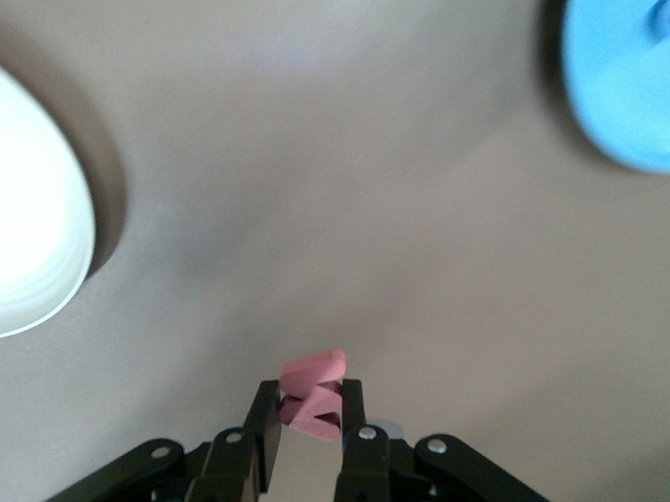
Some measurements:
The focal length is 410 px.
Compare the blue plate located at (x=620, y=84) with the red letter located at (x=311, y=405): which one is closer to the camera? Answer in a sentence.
In this photo, of the blue plate located at (x=620, y=84) and the red letter located at (x=311, y=405), the one closer to the camera is the red letter.
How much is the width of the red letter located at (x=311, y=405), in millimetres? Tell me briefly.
The red letter located at (x=311, y=405) is roughly 22 mm across.
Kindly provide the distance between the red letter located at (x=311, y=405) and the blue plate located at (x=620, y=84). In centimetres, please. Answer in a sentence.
The distance of the red letter located at (x=311, y=405) from the blue plate located at (x=620, y=84) is about 27 cm.
